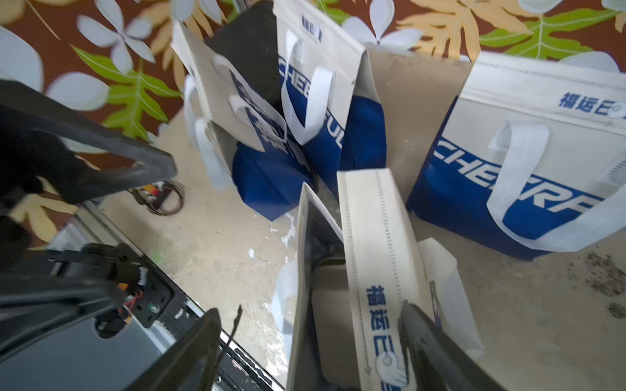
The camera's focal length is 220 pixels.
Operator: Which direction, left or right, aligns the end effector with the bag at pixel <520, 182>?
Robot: Right
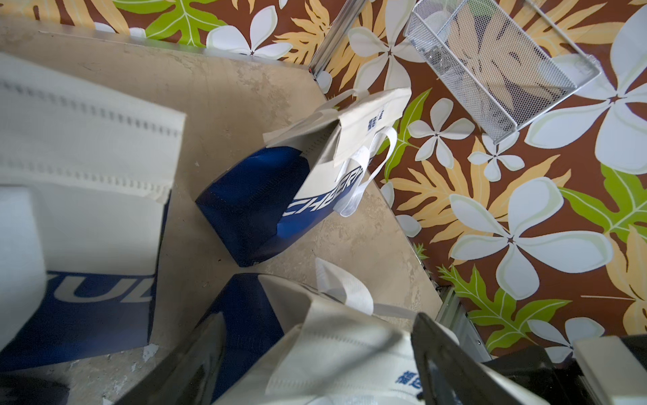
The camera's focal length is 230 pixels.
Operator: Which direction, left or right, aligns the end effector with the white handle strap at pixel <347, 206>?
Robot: Right
